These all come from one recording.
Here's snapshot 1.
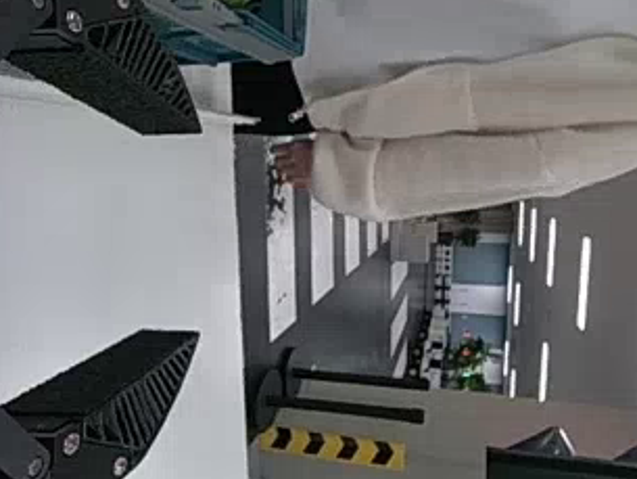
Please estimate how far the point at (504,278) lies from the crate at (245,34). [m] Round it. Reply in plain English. Somewhere around 14.1 m.
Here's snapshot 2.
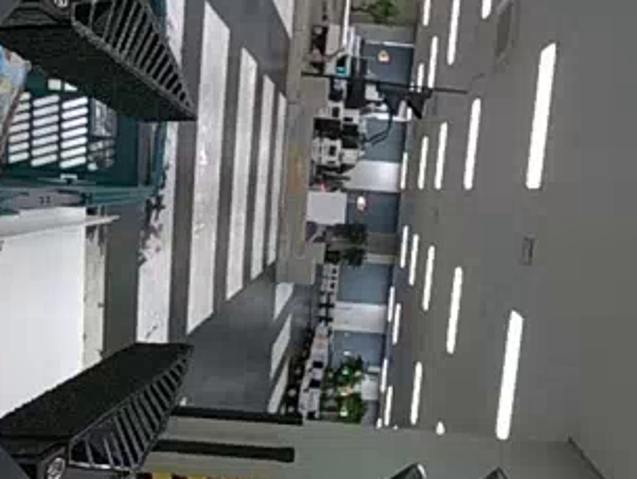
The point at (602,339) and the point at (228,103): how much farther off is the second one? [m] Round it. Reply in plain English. That's about 1.0 m.
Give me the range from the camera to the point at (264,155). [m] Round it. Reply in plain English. 5.2 m.
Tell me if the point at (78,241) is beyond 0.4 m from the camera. yes
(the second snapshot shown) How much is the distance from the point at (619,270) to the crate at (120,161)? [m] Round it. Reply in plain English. Approximately 2.9 m.
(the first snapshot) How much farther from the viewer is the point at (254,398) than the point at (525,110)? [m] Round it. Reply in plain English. About 1.9 m.
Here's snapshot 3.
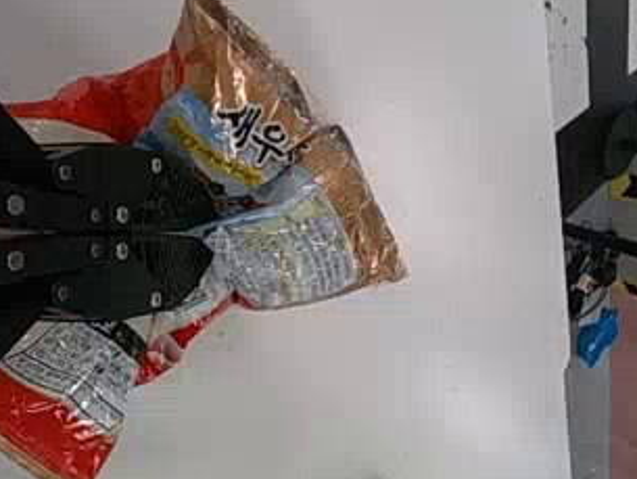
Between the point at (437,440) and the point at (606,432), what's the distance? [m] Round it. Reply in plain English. Somewhere around 3.6 m.
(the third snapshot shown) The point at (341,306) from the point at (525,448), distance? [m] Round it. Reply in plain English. Somewhere around 0.5 m.
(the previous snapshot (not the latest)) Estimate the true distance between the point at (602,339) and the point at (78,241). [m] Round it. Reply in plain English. Approximately 3.0 m.
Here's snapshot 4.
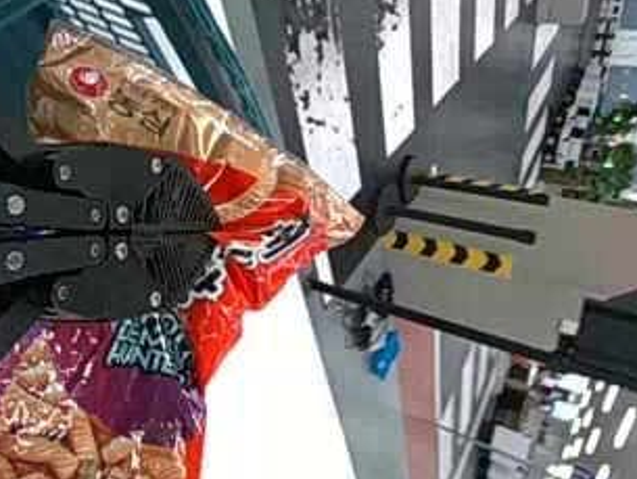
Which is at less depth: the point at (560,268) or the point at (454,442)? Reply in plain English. The point at (560,268), it seems.
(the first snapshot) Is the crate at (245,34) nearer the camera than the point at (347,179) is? yes
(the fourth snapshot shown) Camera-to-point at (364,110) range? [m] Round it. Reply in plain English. That's 2.3 m.
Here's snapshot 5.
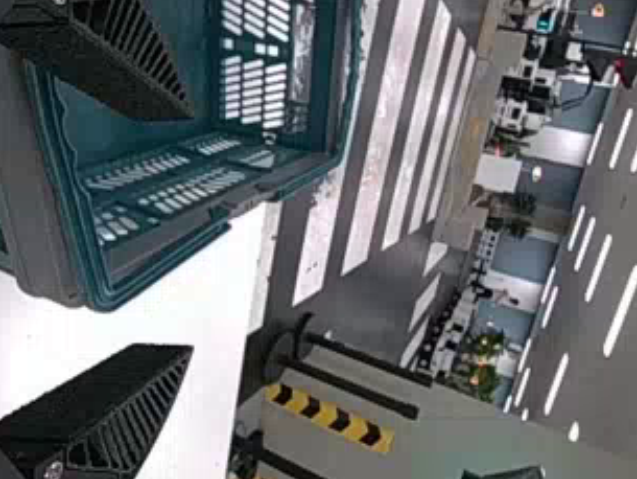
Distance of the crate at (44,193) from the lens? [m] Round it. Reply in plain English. It's about 0.2 m away.
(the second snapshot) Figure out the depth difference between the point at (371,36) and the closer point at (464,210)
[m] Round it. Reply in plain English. About 5.0 m.
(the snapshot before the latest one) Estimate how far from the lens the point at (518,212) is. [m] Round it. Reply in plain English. 2.8 m, roughly.
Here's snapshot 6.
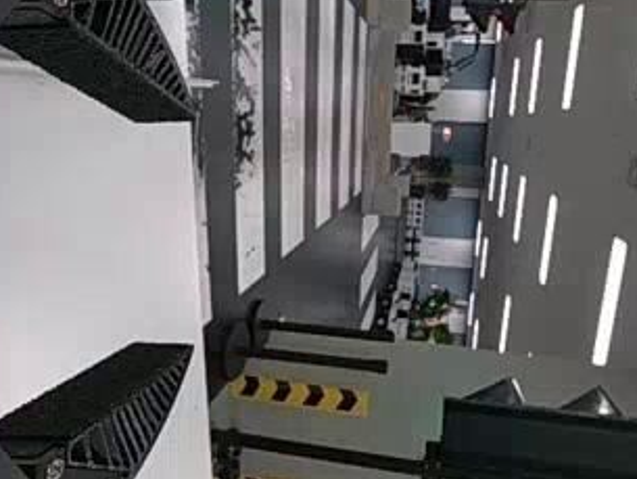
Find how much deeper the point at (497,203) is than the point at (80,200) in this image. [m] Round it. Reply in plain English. The point at (497,203) sits 10.2 m further back.
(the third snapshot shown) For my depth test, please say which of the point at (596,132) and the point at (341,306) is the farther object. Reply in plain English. The point at (596,132) is the farther one.
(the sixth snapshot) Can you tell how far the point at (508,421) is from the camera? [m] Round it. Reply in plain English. Estimated at 1.6 m.
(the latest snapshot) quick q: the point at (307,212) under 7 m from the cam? yes
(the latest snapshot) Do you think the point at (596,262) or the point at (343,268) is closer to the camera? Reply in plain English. The point at (596,262) is closer.
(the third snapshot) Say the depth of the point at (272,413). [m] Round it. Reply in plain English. 0.4 m from the camera.
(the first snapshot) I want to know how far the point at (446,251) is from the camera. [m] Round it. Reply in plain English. The point at (446,251) sits about 13.8 m away.
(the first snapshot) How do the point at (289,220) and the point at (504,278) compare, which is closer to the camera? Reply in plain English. Pretty sure it's the point at (289,220).
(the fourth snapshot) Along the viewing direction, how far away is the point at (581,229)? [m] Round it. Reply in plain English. Approximately 2.6 m.
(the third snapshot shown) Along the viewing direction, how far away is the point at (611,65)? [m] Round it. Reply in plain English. Its depth is about 1.8 m.
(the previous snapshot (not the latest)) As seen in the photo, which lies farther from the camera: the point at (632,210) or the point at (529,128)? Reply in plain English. The point at (529,128), by depth.
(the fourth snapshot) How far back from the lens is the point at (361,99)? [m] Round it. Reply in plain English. Roughly 2.2 m.
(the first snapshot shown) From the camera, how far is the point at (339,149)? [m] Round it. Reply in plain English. About 0.7 m from the camera.
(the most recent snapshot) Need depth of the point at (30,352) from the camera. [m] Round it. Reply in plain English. Looks like 0.4 m.
